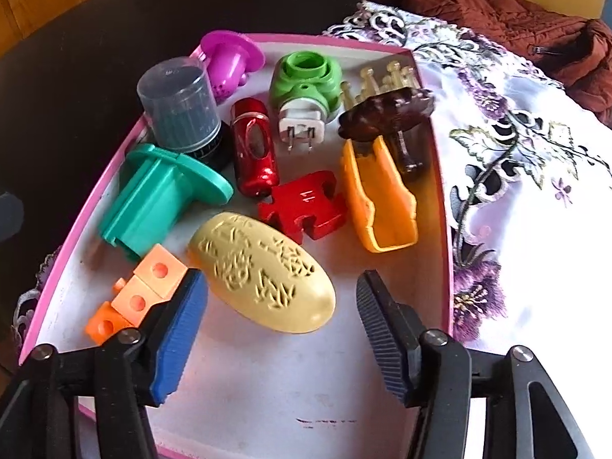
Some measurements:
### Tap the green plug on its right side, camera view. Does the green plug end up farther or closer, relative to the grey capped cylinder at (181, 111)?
closer

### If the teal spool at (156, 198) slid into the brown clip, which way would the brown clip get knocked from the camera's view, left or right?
right

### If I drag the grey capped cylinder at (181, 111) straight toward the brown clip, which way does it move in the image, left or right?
right

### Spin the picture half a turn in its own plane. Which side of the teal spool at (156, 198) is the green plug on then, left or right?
left

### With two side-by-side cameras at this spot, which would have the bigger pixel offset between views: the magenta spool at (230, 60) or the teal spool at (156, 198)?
the teal spool

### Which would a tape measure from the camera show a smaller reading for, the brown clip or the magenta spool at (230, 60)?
the brown clip

